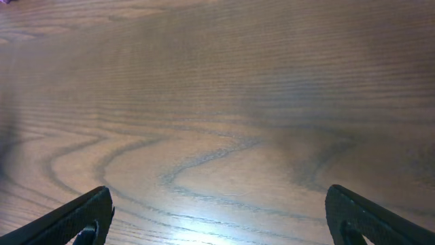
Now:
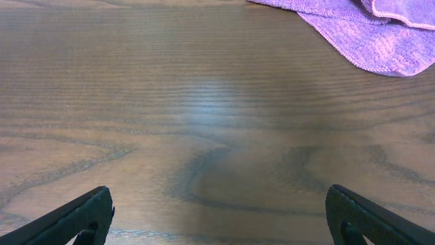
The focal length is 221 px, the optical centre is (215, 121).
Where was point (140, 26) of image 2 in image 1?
[251, 16]
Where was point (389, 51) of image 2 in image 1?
out of view
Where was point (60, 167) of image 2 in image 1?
[203, 154]
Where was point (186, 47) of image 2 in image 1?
[301, 34]
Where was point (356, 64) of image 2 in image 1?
out of view
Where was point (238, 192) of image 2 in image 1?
[366, 186]
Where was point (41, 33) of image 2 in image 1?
[168, 36]
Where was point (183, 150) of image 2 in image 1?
[306, 142]
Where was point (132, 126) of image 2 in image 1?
[257, 119]
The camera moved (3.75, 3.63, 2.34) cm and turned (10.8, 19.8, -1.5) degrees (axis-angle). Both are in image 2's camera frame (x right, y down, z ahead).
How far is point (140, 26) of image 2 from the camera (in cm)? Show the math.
In image 1: (251, 16)
Lens distortion: small
Corrected for the turn = (251, 16) rotated by (-10.8, -19.8, 1.5) degrees = (176, 63)
Parallax in y = 63 − 26 = 37 px
Pixels from centre = 63 − 121 = -58 px
Depth = (focal length × move down − pixels from centre × move ahead) / parallax = (221 × 3.63 − (-58) × 2.34) / 37 = (802.23 − (-135.72)) / 37 = 937.95 / 37 = 25.4 cm
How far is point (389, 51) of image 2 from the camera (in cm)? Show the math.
In image 1: out of view, so can't triangulate
Depth ≈ 23.5 cm
